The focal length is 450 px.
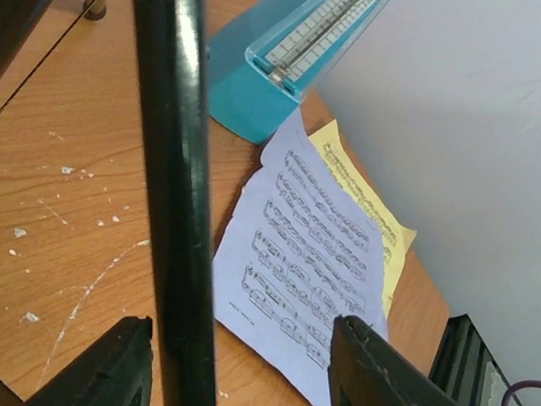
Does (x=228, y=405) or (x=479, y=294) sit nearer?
(x=228, y=405)

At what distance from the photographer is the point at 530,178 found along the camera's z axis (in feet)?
2.05

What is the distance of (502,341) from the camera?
687 mm

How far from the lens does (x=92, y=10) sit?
1.182 feet

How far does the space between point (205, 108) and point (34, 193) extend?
0.689 ft

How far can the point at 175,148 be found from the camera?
0.253 feet

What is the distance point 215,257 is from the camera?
333 mm

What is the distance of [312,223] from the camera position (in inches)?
18.87

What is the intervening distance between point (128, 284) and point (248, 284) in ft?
0.34

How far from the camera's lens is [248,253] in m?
0.37

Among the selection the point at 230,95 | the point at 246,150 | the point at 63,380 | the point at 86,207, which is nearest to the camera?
the point at 63,380

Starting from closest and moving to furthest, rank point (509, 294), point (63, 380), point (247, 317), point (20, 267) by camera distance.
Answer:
point (63, 380) < point (20, 267) < point (247, 317) < point (509, 294)

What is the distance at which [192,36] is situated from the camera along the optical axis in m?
0.07

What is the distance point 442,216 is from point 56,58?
572mm

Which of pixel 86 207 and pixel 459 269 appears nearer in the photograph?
pixel 86 207

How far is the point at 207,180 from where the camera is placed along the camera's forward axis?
8.4 cm

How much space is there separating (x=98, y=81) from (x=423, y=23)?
49.9 cm

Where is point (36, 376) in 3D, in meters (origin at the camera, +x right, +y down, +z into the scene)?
(-0.111, 0.083, 0.207)

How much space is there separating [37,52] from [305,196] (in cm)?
29.7

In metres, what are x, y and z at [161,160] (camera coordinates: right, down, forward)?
(-0.019, -0.007, 0.078)

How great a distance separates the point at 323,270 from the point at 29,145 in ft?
0.95

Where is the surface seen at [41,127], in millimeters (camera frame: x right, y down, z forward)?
(-147, -48, 273)

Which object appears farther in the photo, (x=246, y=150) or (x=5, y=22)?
(x=246, y=150)
